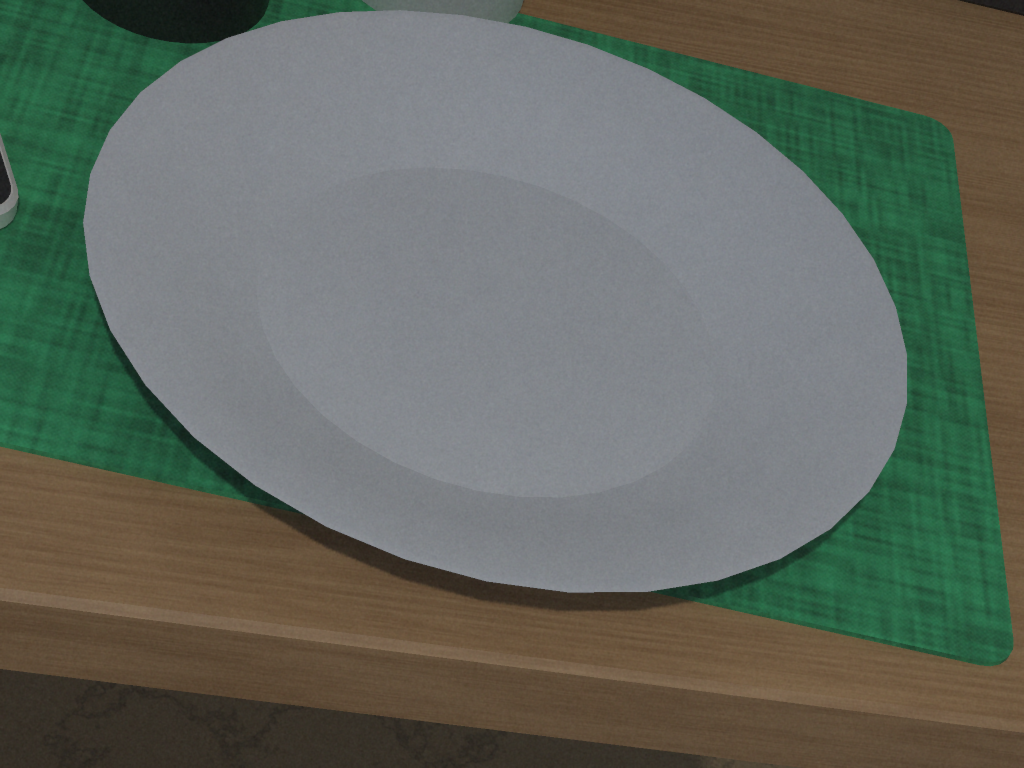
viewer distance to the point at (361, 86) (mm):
648
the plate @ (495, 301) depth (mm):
612
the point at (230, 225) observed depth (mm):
601
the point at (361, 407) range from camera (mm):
571
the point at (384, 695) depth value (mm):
539
